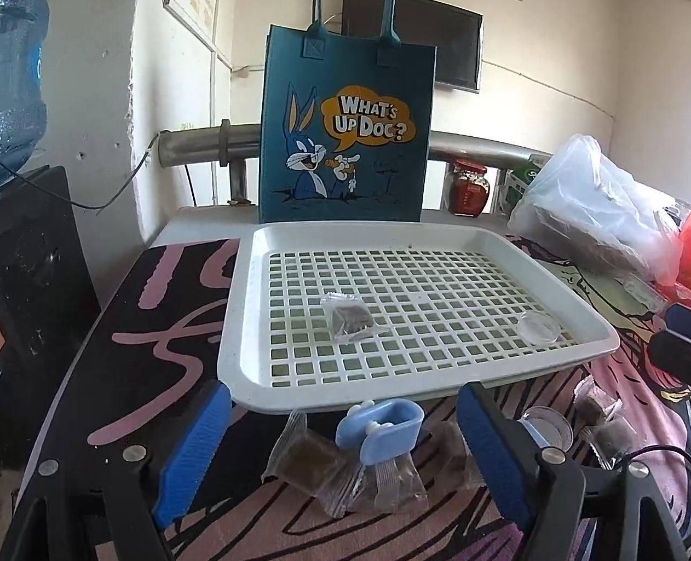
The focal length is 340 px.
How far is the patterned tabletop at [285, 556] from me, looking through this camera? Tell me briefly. Close to 11.3cm.
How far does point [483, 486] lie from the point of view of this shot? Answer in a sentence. I'd estimate 15.0cm.
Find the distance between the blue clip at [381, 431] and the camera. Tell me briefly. Close to 13.7cm.
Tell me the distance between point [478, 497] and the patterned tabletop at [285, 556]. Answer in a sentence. My estimate is 10.5cm.
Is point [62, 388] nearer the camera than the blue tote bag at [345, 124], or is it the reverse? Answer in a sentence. Point [62, 388] is closer to the camera.
